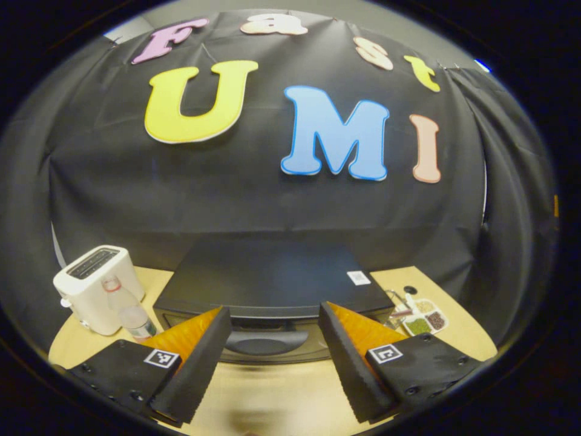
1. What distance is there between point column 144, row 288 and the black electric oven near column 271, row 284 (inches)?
17.6 inches
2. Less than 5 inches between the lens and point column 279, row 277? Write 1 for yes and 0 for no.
0
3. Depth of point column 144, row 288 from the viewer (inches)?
16.4 inches
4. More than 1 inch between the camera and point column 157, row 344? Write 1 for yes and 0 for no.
1
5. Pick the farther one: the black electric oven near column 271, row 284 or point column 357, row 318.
the black electric oven near column 271, row 284
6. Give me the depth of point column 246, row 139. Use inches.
18.3 inches
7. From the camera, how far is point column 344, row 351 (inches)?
2.9 inches
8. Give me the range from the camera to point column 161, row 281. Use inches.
18.6 inches
